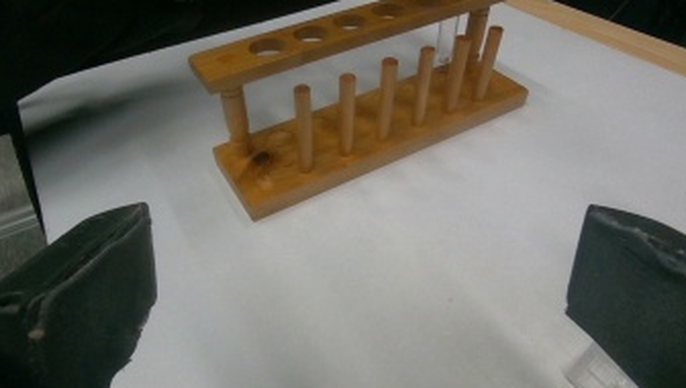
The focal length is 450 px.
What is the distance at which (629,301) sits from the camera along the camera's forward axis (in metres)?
0.08

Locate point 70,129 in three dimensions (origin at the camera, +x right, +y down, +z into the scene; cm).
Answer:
(-22.4, -5.3, 35.0)

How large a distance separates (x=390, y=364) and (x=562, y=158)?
0.659 ft

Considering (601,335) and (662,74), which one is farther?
(662,74)

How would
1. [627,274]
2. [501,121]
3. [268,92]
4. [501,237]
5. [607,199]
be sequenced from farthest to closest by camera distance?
[268,92] > [501,121] > [607,199] > [501,237] > [627,274]

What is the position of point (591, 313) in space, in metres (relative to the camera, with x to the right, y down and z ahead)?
(0.046, 0.022, 0.085)

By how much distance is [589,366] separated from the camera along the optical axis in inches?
8.24

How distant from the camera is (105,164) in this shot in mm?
319

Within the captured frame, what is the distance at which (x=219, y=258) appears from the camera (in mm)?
256

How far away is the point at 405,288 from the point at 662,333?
173 mm

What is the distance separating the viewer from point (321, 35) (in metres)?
0.29

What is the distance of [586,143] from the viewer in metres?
0.33

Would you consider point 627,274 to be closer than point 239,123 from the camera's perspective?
Yes

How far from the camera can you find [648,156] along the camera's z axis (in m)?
0.32

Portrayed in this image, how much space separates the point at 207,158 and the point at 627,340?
29.2 cm

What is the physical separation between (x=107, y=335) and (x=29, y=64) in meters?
0.29

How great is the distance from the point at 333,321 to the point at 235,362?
0.05 meters

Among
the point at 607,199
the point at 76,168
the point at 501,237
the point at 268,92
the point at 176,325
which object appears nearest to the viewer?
the point at 176,325

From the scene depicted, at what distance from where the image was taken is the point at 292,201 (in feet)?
0.93

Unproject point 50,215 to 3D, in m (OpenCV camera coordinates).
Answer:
(-0.194, 0.014, 0.281)

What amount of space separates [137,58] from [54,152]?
151 mm

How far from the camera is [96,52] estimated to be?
0.30 metres

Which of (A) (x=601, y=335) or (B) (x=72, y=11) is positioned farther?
(B) (x=72, y=11)
